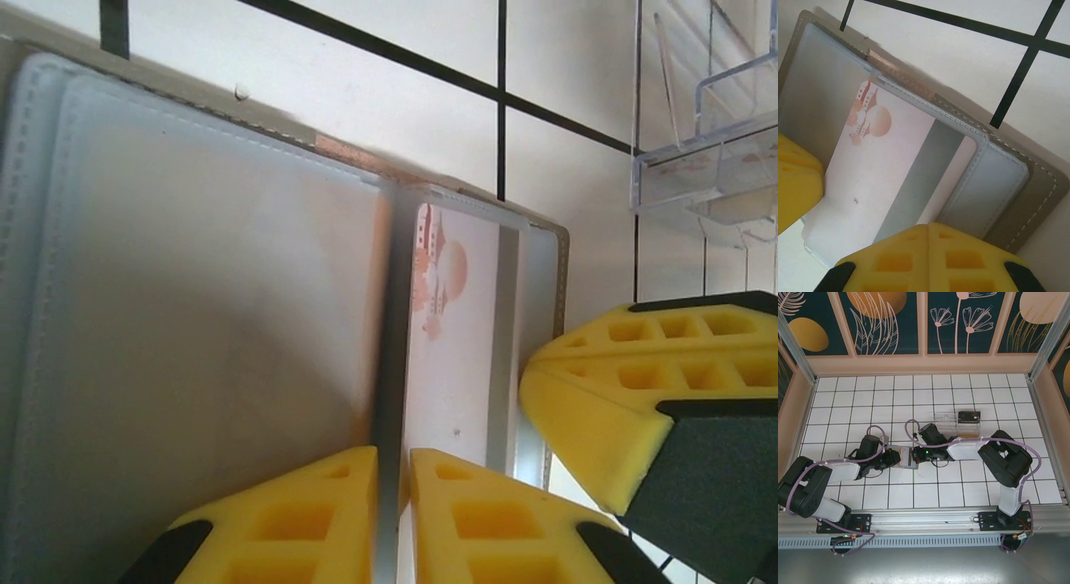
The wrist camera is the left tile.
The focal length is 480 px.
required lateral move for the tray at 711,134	right
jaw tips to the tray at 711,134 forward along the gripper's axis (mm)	120
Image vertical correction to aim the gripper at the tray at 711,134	up
